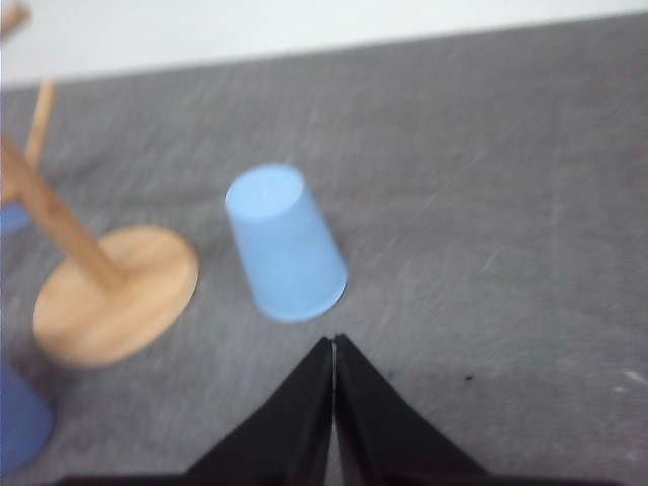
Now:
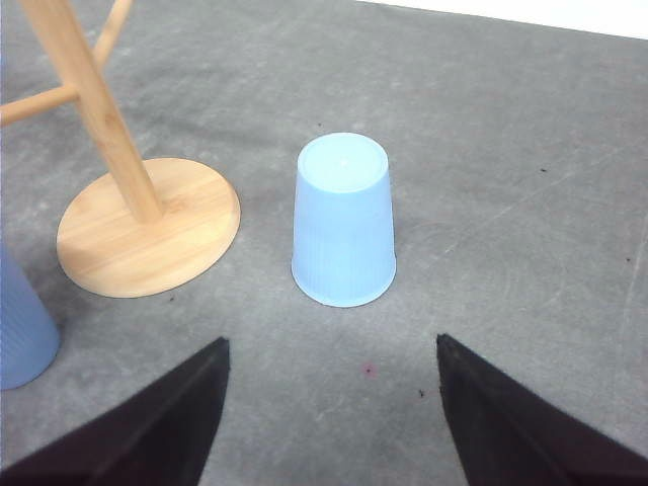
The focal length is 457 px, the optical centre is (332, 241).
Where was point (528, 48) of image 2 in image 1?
[423, 58]
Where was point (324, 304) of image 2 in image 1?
[289, 320]
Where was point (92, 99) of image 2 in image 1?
[35, 192]
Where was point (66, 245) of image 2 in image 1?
[42, 332]
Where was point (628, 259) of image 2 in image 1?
[546, 213]
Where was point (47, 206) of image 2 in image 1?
[19, 302]
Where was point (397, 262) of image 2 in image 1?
[347, 268]
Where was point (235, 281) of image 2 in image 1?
[205, 324]
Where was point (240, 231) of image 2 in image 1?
[200, 277]
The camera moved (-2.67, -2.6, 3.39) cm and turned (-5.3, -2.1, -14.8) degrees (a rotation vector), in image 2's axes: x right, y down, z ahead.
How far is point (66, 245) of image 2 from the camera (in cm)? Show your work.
Match in image 1: (42, 332)
Lens distortion: small
With the camera's turn undone = (42, 332) rotated by (5.3, 2.1, 14.8) degrees = (59, 215)
Disparity in y = 215 - 245 = -30 px
Pixels from centre = 215 - 241 = -26 px
Depth = (focal length · move down - pixels from centre · move ahead) / disparity = (457 · (-2.6) - (-26) · 3.39) / (-30) = (-1188.2 - (-88.14)) / (-30) = -1100.06 / (-30) = 36.7 cm
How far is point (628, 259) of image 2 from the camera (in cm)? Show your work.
Match in image 1: (546, 213)
Lens distortion: small
With the camera's turn undone = (546, 213) rotated by (5.3, 2.1, 14.8) degrees = (573, 229)
Disparity in x = 573 - 628 = -55 px
Pixels from centre = 573 - 332 = 241 px
Depth = (focal length · move right - pixels from centre · move ahead) / disparity = (457 · (-2.67) - 241 · 3.39) / (-55) = (-1220.19 - 816.99) / (-55) = -2037.18 / (-55) = 37.0 cm
